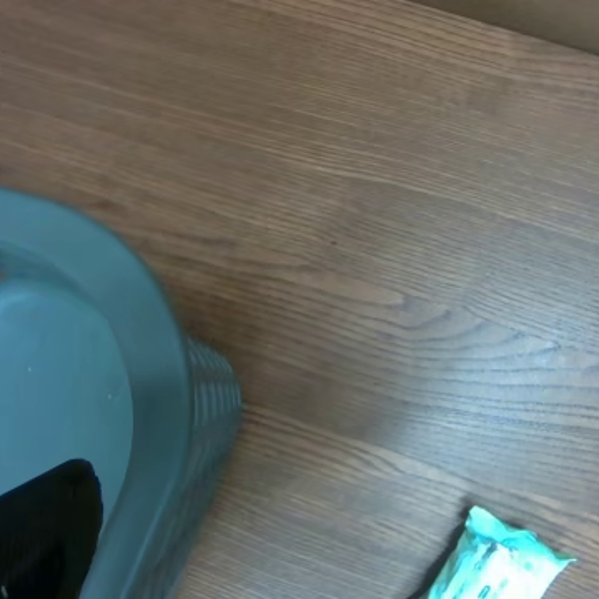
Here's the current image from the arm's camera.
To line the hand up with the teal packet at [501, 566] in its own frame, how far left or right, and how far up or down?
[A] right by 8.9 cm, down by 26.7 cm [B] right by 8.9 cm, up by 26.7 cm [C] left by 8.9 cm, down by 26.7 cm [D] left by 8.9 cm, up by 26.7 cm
[A] right by 8.9 cm, down by 26.7 cm
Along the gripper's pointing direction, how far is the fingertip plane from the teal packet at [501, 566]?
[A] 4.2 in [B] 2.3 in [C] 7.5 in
[C] 7.5 in
